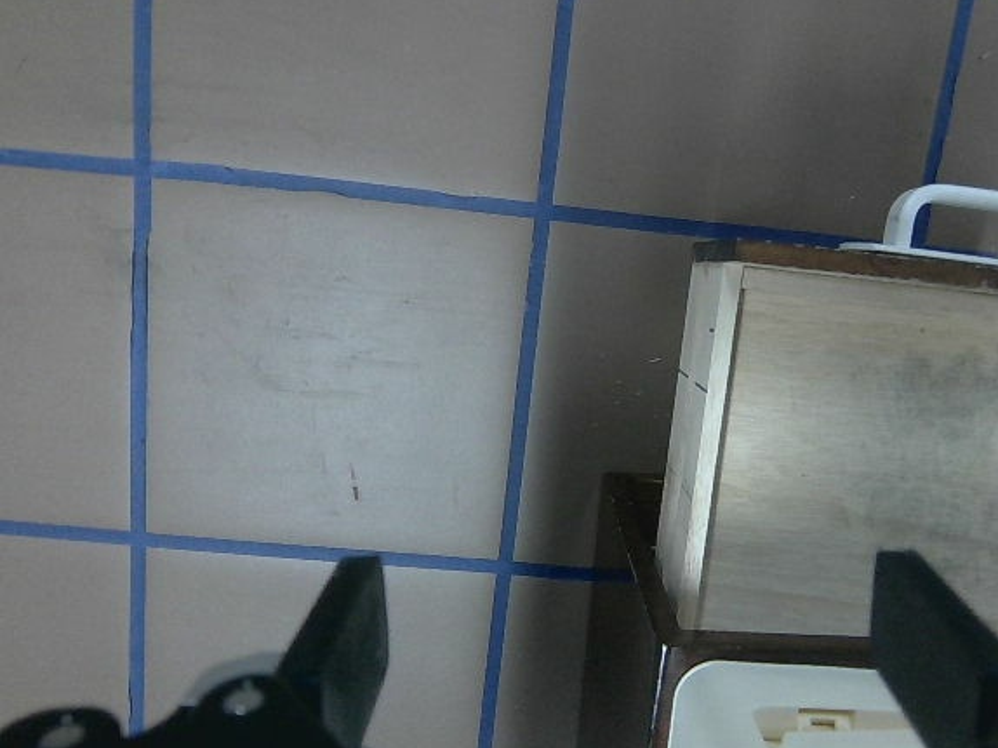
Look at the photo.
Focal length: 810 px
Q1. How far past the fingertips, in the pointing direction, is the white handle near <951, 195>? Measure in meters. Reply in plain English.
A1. In the pointing direction, the distance still to close between the jaws and the white handle near <951, 195> is 0.223 meters.

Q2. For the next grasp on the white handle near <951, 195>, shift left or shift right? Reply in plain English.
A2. Horizontally, the white handle near <951, 195> is offset from the gripper to the right.

